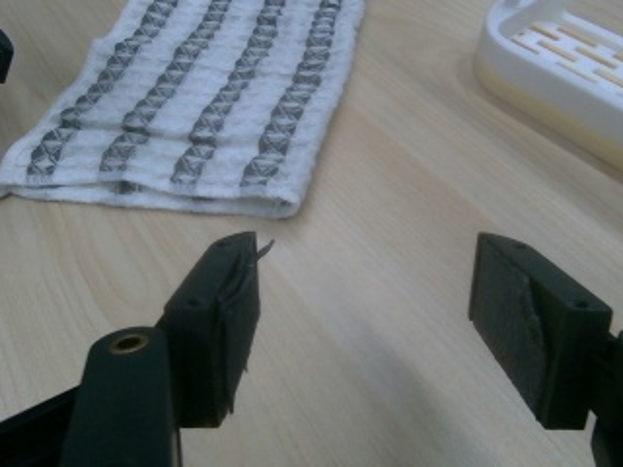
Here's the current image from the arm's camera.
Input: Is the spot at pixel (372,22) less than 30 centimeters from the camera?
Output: Yes.
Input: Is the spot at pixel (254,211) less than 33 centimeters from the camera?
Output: Yes.
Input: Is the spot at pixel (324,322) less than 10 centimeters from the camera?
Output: No.
